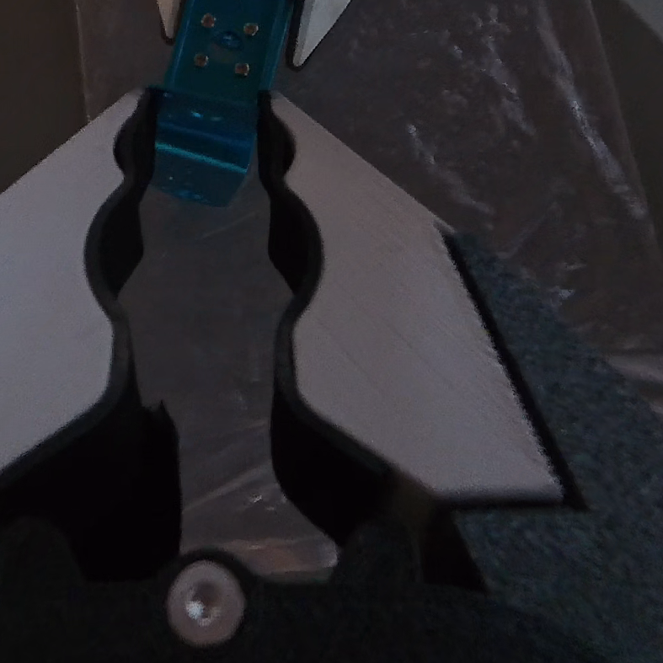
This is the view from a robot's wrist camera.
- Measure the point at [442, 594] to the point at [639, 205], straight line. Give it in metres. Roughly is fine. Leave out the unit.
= 0.20
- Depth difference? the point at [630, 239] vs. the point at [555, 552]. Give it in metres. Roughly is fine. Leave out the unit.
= 0.16
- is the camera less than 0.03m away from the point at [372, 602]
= Nope
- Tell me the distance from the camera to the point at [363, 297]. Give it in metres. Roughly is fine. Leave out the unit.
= 0.09
